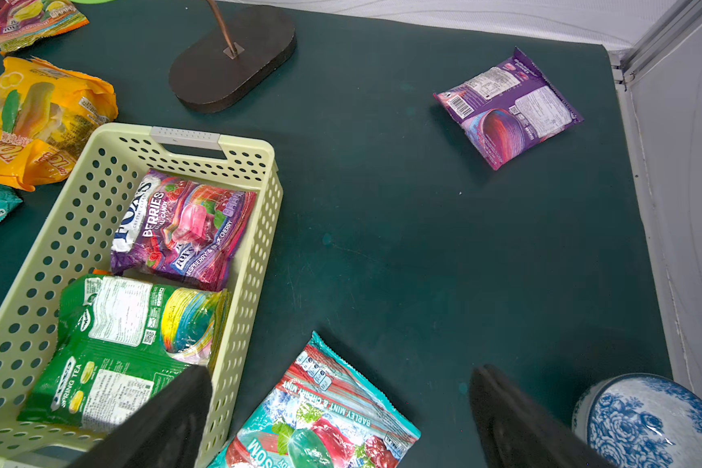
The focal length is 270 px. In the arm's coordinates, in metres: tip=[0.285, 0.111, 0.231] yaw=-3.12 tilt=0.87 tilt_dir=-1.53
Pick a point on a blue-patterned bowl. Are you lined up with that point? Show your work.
Blue-patterned bowl: at (641, 419)
Spot straight below the gripper: (342, 363)
Error right in the image ≈ 0.253 m
Error up in the image ≈ -0.038 m
Image right, in the arm's axes = (cos(yaw), sin(yaw)) = (cos(-3.12), sin(-3.12)) = (-1.000, -0.022)
Image up, in the arm's axes = (-sin(yaw), cos(yaw)) = (0.022, -1.000)
Move = error right × image right + error up × image up = 0.253 × (-1.000, -0.022) + (-0.038) × (0.022, -1.000) = (-0.254, 0.032) m
Goal = tip + move = (0.285, 0.111) + (-0.254, 0.032) = (0.031, 0.143) m
Distance to move = √((-0.254)² + 0.032²) = 0.256 m
Lined up (within 0.02 m)? 0.256 ≥ 0.02, so no
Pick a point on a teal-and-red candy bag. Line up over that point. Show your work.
Teal-and-red candy bag: at (325, 426)
Spot straight below the gripper: (342, 363)
Error right in the image ≈ -0.017 m
Error up in the image ≈ -0.051 m
Image right, in the arm's axes = (cos(yaw), sin(yaw)) = (cos(-3.12), sin(-3.12)) = (-1.000, -0.022)
Image up, in the arm's axes = (-sin(yaw), cos(yaw)) = (0.022, -1.000)
Move = error right × image right + error up × image up = -0.017 × (-1.000, -0.022) + (-0.051) × (0.022, -1.000) = (0.016, 0.051) m
Goal = tip + move = (0.285, 0.111) + (0.016, 0.051) = (0.301, 0.162) m
Distance to move = √(0.016² + 0.051²) = 0.053 m
Lined up before the move (within 0.02 m)? 0.053 ≥ 0.02, so no
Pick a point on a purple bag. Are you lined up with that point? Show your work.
Purple bag: at (508, 107)
Spot straight below the gripper: (342, 363)
Error right in the image ≈ 0.235 m
Error up in the image ≈ 0.307 m
Image right, in the arm's axes = (cos(yaw), sin(yaw)) = (cos(-3.12), sin(-3.12)) = (-1.000, -0.022)
Image up, in the arm's axes = (-sin(yaw), cos(yaw)) = (0.022, -1.000)
Move = error right × image right + error up × image up = 0.235 × (-1.000, -0.022) + 0.307 × (0.022, -1.000) = (-0.228, -0.312) m
Goal = tip + move = (0.285, 0.111) + (-0.228, -0.312) = (0.057, -0.201) m
Distance to move = √((-0.228)² + (-0.312)²) = 0.386 m
Lined up (within 0.02 m)? 0.386 ≥ 0.02, so no
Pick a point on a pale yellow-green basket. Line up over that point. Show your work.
Pale yellow-green basket: at (20, 331)
Spot straight below the gripper: (342, 363)
Error right in the image ≈ -0.300 m
Error up in the image ≈ 0.024 m
Image right, in the arm's axes = (cos(yaw), sin(yaw)) = (cos(-3.12), sin(-3.12)) = (-1.000, -0.022)
Image up, in the arm's axes = (-sin(yaw), cos(yaw)) = (0.022, -1.000)
Move = error right × image right + error up × image up = -0.300 × (-1.000, -0.022) + 0.024 × (0.022, -1.000) = (0.301, -0.017) m
Goal = tip + move = (0.285, 0.111) + (0.301, -0.017) = (0.586, 0.094) m
Distance to move = √(0.301² + (-0.017)²) = 0.301 m
Lined up before the move (within 0.02 m)? 0.301 ≥ 0.02, so no
